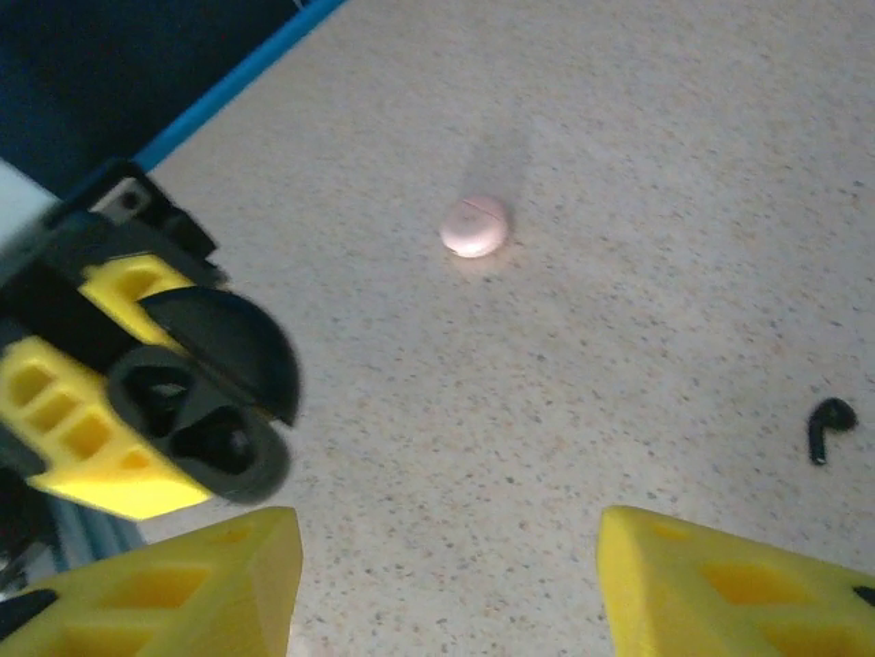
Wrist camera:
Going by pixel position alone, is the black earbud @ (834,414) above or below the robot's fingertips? The black earbud @ (834,414) appears above the robot's fingertips in the camera image.
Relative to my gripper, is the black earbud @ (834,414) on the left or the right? Confirmed: right.
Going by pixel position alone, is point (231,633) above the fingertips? No.
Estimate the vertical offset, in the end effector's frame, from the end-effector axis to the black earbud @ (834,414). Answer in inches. Move the gripper 2.7 inches down.
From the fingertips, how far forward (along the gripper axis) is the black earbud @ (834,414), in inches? Around 5.3 inches forward.
